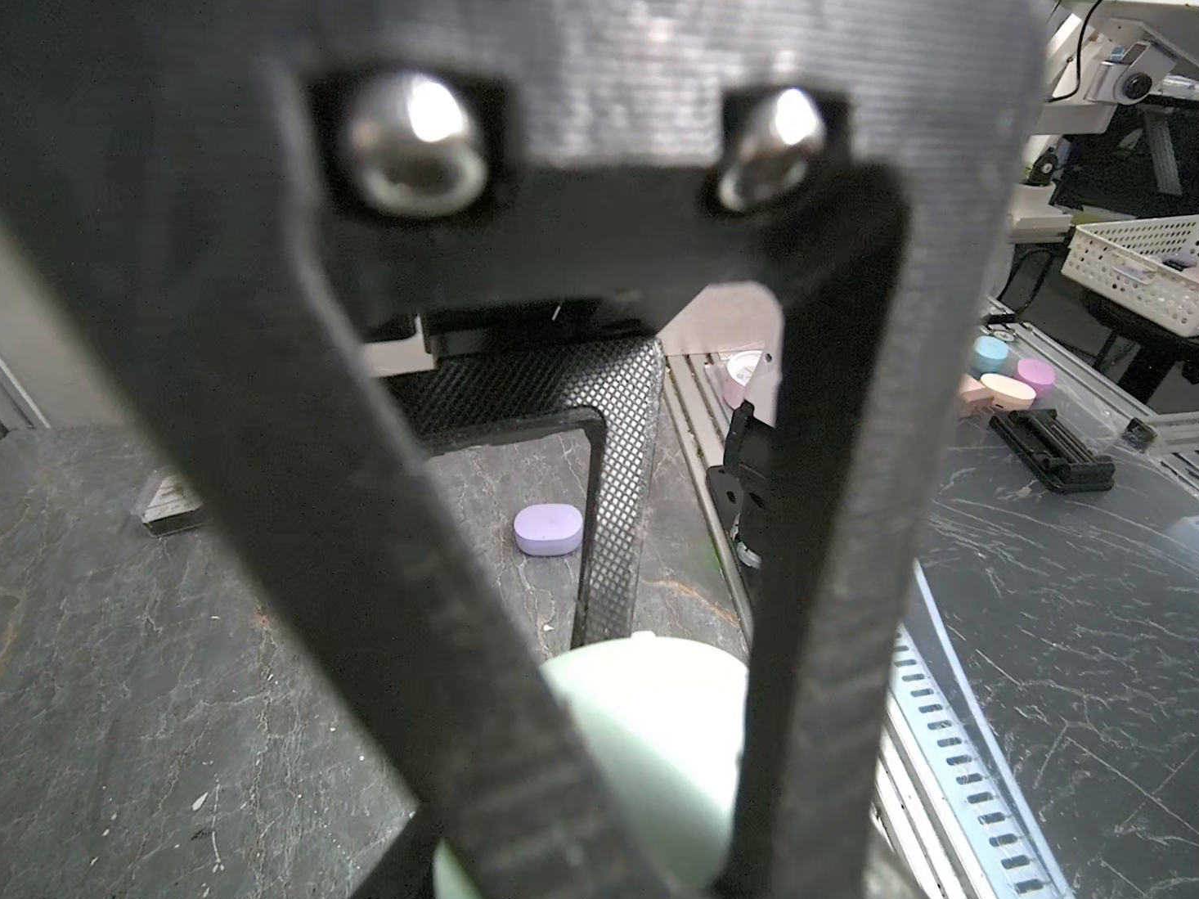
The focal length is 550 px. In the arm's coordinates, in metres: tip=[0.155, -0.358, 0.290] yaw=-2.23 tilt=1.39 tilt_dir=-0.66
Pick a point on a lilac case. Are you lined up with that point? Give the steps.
Lilac case: pixel (546, 530)
Spot straight below the gripper: (634, 755)
Offset right in the picture ≈ -0.080 m
Offset up in the picture ≈ 0.291 m
Picture right, in the arm's axes = (cos(yaw), sin(yaw)) = (cos(-2.23), sin(-2.23)) = (-0.612, -0.790)
Picture up, in the arm's axes = (-sin(yaw), cos(yaw)) = (0.790, -0.612)
Move = offset right × picture right + offset up × picture up = -0.080 × (-0.612, -0.790) + 0.291 × (0.790, -0.612) = (0.279, -0.115) m
Goal = tip + move = (0.155, -0.358) + (0.279, -0.115) = (0.434, -0.473) m
Length of the move = √(0.279² + (-0.115)²) = 0.302 m
Lined up (within 0.02 m)? 0.302 ≥ 0.02, so no
